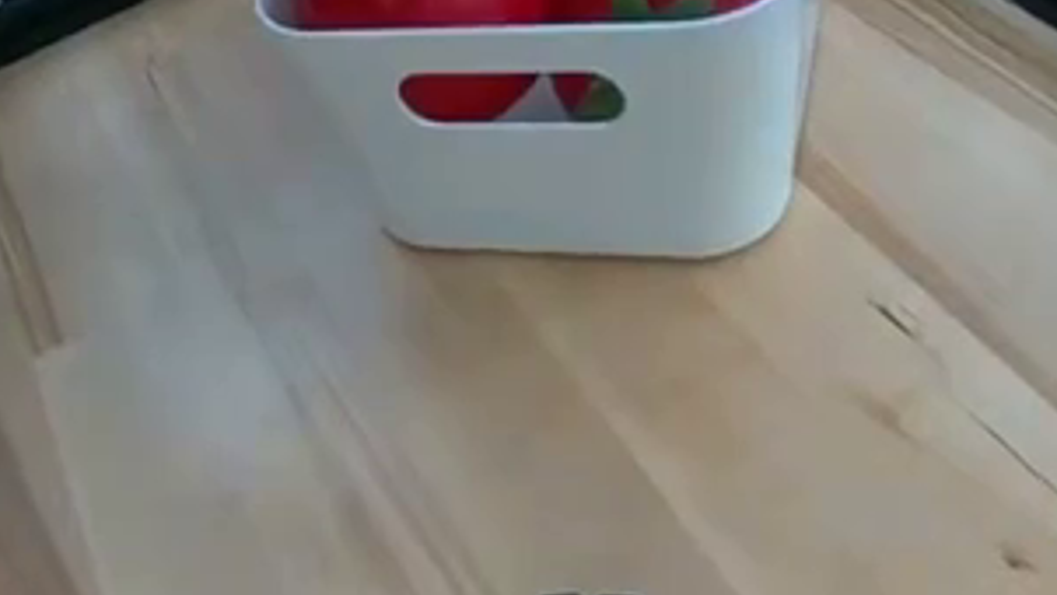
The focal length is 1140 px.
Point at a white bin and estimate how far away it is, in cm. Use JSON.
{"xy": [663, 183], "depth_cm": 29.6}
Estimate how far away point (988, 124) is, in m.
0.321
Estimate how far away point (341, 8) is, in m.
0.288
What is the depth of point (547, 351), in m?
0.307
